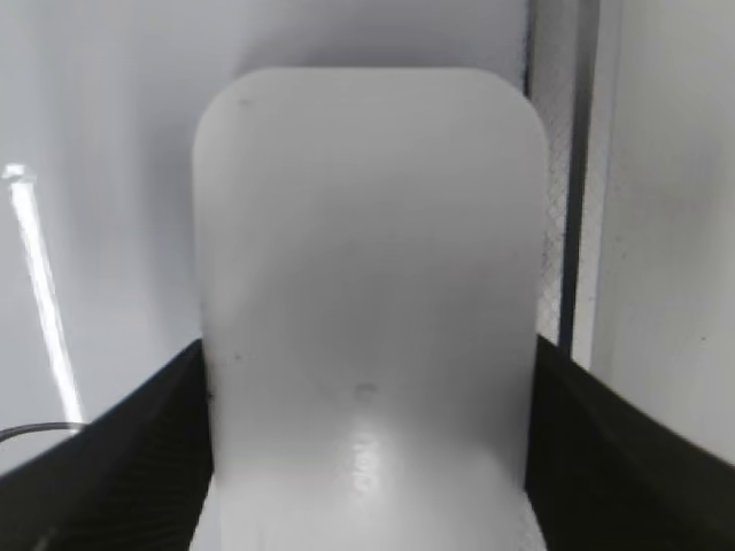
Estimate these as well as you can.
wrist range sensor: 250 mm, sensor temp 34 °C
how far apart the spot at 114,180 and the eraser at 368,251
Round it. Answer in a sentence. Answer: The segment joining the spot at 114,180 and the eraser at 368,251 has a length of 6 cm.
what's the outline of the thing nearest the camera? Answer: Rectangle with rounded corners
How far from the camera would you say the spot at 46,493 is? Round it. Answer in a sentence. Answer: The spot at 46,493 lies at roughly 7 cm from the camera.
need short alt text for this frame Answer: Pale deli-branded object between dark gripper fingers
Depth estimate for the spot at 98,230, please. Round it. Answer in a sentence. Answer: The camera sees the spot at 98,230 at a depth of 12 cm.
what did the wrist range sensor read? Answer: 250 mm
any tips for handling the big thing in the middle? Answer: Hold it by its two long sides with a light, even squeeze so it doesn't slip or twist.
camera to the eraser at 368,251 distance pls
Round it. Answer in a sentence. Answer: The eraser at 368,251 is at a depth of 9 cm.
